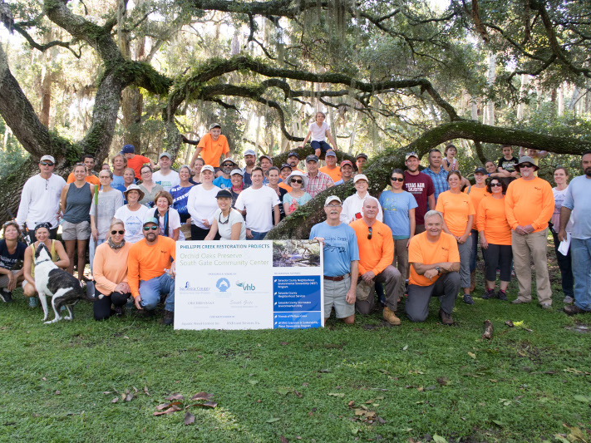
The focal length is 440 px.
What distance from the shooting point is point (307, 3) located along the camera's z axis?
972cm

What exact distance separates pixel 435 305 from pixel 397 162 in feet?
7.88

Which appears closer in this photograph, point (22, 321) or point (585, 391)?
point (585, 391)

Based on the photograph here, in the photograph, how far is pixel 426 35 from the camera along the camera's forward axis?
36.9ft

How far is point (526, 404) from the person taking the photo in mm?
3356

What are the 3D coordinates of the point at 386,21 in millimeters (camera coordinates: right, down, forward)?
(2579, -5641, 12271)

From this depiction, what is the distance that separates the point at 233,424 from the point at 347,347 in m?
1.73

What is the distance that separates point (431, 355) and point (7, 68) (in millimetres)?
8411

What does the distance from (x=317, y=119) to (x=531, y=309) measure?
5303mm

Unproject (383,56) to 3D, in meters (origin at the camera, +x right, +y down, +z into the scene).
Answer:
(2.55, -4.77, 12.58)

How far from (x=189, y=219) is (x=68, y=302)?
2159mm

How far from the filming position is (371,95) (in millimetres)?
11616

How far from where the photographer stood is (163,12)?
31.0 feet

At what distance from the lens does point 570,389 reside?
11.8 ft

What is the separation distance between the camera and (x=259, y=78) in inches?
493

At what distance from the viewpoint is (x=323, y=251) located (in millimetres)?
5448

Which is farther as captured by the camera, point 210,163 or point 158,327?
point 210,163

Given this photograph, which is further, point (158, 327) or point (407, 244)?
point (407, 244)

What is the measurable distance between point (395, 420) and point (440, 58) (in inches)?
432

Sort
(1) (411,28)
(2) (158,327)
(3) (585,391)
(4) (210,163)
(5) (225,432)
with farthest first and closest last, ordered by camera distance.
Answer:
(1) (411,28), (4) (210,163), (2) (158,327), (3) (585,391), (5) (225,432)

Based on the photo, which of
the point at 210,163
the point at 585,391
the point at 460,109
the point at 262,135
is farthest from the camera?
the point at 262,135

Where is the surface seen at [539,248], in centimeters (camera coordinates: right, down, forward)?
(343, 37, 608)

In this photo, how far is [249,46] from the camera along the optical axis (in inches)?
462
